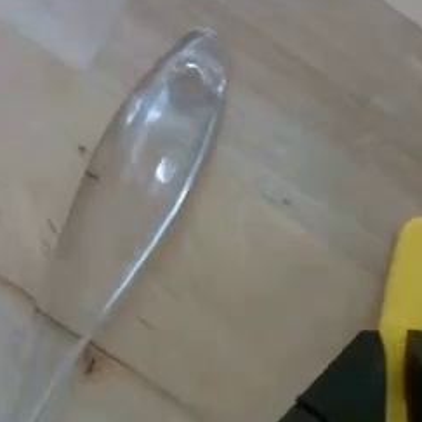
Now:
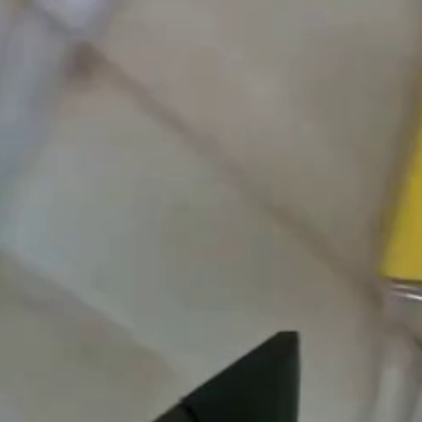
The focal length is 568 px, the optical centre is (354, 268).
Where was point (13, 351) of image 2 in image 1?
out of view
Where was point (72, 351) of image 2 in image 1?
out of view
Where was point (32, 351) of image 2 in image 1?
out of view
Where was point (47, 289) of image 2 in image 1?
out of view
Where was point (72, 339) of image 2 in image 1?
out of view
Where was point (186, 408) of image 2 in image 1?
on the gripper
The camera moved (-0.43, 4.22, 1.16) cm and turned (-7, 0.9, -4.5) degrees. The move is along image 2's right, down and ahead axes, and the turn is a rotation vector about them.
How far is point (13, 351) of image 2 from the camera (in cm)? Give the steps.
Match in image 1: out of view, so can't triangulate
Estimated depth ≈ 13.8 cm
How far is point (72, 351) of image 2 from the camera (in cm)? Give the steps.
Match in image 1: out of view, so can't triangulate
Estimated depth ≈ 13.8 cm
